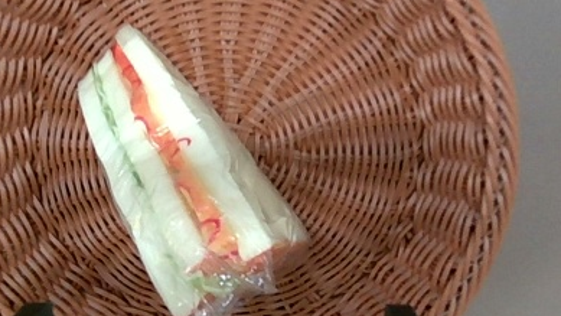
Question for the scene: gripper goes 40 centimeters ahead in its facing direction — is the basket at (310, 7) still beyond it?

nope

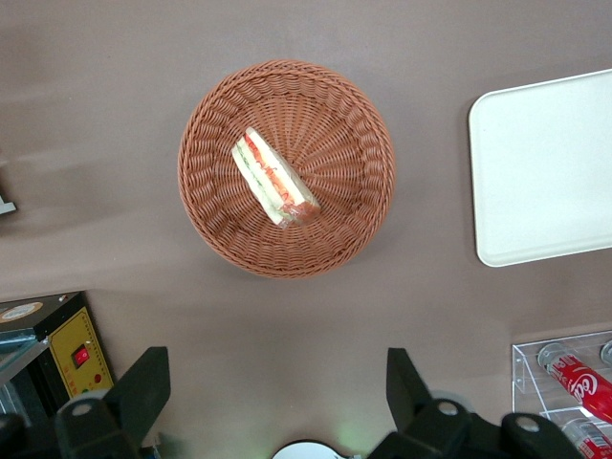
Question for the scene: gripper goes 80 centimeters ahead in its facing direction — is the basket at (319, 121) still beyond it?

nope

